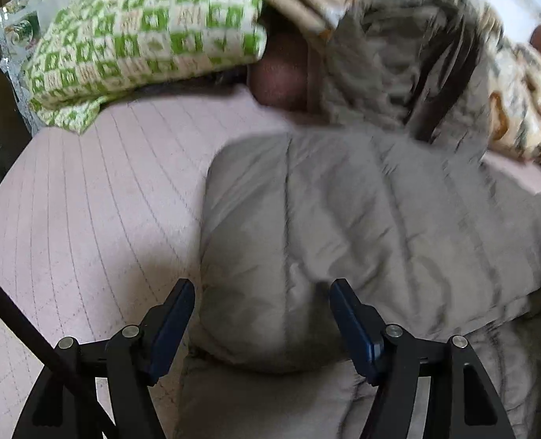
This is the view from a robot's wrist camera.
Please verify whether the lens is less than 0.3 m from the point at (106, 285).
yes

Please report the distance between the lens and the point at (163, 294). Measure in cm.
around 17.6 cm

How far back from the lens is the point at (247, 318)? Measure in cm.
around 12.3 cm

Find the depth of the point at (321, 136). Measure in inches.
around 7.6 in

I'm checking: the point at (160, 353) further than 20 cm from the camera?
no

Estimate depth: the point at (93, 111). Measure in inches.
around 12.6 in

